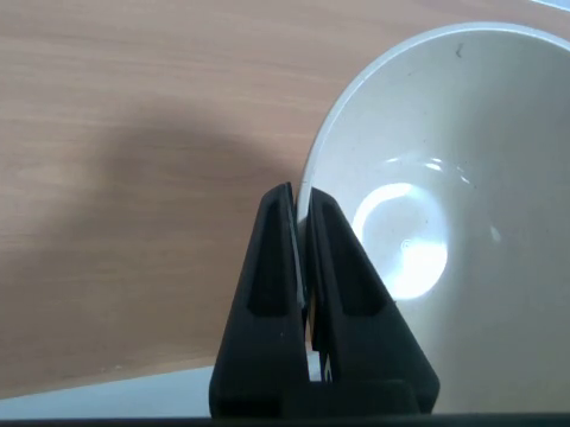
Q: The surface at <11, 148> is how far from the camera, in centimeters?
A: 17.8 cm.
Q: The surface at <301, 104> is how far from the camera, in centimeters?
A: 28.0 cm.
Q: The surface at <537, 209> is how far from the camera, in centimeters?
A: 16.4 cm.
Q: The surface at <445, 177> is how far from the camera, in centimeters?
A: 17.0 cm.
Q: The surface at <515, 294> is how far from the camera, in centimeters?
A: 16.3 cm.
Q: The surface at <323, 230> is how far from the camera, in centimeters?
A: 9.6 cm.
